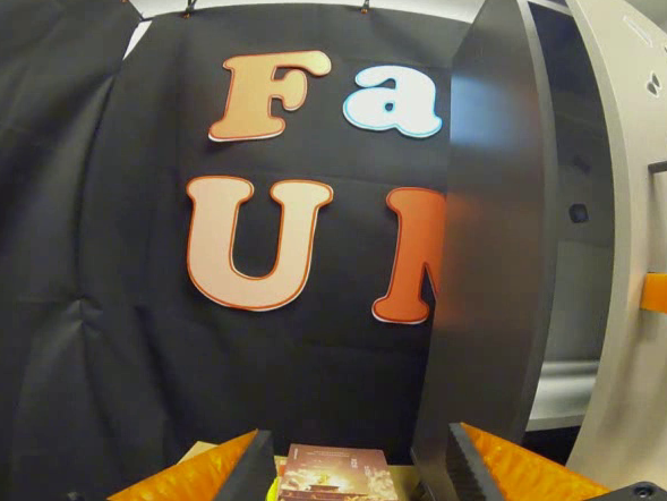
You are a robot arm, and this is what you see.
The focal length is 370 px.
The z-distance from the camera to the surface at (417, 412) is 26 inches.
The surface at (343, 139) is at a depth of 29 inches.
Seen from the camera, the surface at (490, 423) lies at a depth of 12 inches.
Measured point to point, the surface at (244, 135) and the surface at (343, 139) are 9 inches apart.
The direct distance between the surface at (490, 423) and the surface at (417, 224) works out to 18 inches.
Relative to the camera, the surface at (417, 224) sits at a depth of 27 inches.
